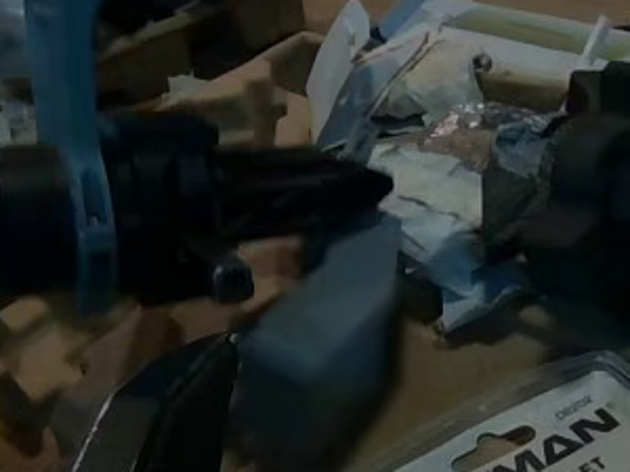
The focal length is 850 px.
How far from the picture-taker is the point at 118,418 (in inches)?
3.35

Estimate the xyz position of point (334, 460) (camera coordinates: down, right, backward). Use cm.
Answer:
(7.5, 0.7, -28.6)

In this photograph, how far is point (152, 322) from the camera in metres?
0.356

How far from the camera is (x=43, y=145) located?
0.283 meters

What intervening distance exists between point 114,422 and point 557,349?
242 millimetres

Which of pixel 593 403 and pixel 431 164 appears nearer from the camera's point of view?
pixel 593 403

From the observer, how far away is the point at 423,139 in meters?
0.399

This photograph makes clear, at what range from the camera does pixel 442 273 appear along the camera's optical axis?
332mm

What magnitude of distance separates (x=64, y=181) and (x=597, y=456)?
18.7cm

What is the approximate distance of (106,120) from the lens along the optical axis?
11.57 inches

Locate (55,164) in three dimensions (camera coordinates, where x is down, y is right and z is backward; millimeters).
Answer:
(-22, -80, -278)

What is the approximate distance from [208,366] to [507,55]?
38.3 cm

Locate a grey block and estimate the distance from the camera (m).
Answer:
[320,338], 0.298 m

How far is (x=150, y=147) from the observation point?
29.1 cm

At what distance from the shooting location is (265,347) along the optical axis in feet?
0.981

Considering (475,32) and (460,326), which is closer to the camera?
(460,326)

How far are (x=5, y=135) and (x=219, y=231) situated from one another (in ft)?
0.843

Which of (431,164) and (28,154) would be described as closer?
(28,154)
